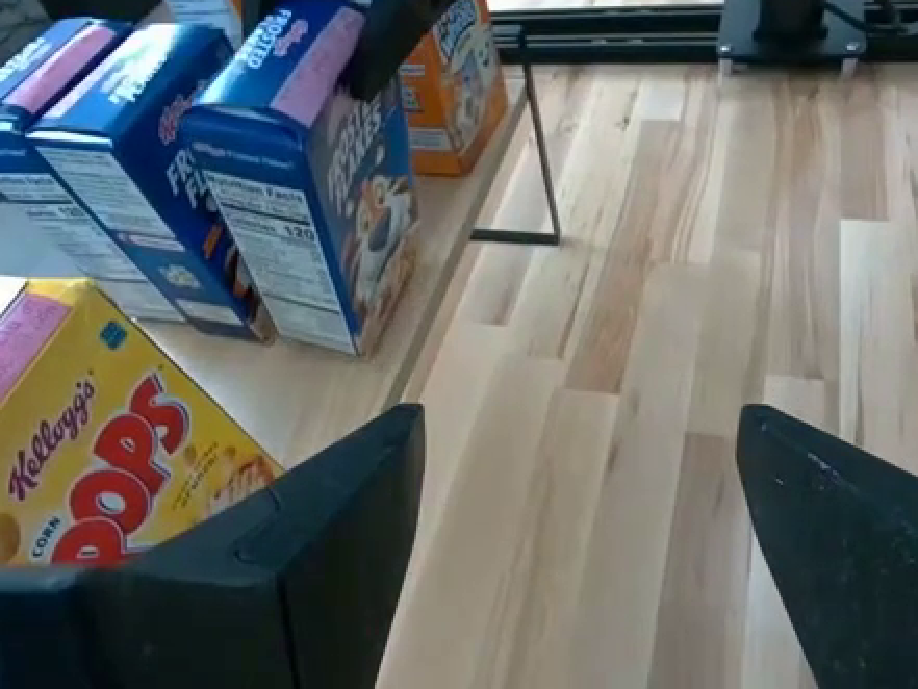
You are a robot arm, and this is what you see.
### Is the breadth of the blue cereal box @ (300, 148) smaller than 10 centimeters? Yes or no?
yes

